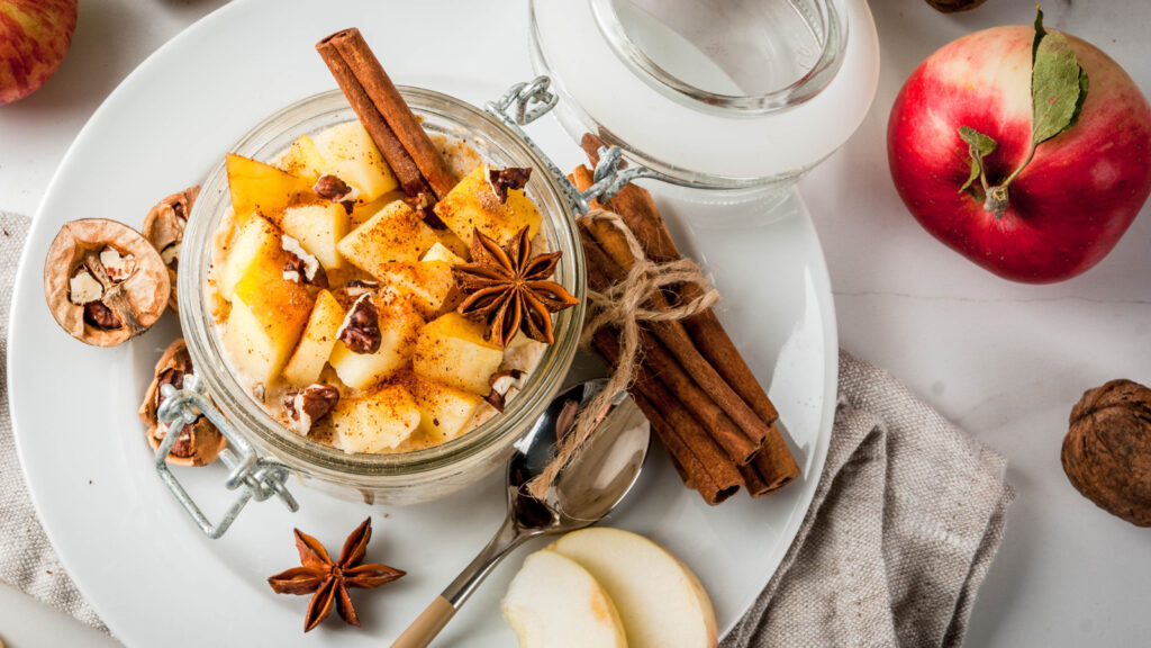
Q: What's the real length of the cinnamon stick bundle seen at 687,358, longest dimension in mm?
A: 103 mm
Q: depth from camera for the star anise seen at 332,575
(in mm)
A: 298 mm
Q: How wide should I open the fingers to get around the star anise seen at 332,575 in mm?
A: 32 mm
